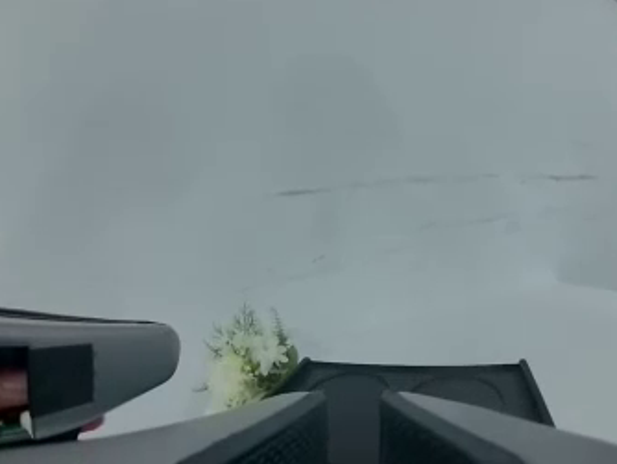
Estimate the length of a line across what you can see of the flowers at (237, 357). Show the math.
True size ~ 12.0 cm
Opposite edges: (207, 369), (290, 338)
Size in the image = sqrt((290 - 207)**2 + (369 - 338)**2) = 89 px
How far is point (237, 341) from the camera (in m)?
0.34
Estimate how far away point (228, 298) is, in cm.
46.6
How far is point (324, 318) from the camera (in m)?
0.52
